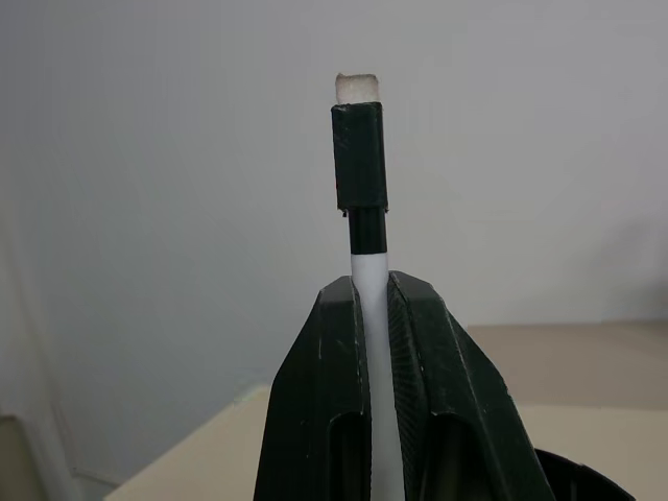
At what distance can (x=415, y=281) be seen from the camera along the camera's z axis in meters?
0.088

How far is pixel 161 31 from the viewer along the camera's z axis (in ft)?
2.432

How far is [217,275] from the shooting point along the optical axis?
77.9cm

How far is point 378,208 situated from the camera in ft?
0.297

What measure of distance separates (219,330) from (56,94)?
23.09 inches

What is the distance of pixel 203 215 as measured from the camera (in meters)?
0.770

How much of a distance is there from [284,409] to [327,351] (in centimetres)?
1.1

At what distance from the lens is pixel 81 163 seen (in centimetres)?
83.5

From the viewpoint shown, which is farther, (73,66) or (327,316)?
(73,66)

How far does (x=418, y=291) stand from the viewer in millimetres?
81

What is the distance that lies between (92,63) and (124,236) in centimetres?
34.1

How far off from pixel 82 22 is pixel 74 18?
0.068 ft

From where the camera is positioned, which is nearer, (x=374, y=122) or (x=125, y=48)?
(x=374, y=122)

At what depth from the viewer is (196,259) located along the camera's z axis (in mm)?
790

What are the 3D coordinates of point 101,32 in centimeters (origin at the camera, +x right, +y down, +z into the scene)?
(-44.4, -41.5, 77.0)

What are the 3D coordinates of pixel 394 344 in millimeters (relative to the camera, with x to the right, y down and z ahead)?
(11, 18, 80)

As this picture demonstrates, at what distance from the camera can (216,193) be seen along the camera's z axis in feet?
2.480

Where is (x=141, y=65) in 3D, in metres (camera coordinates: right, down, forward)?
(-0.361, -0.346, 0.756)

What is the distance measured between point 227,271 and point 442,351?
0.740 meters
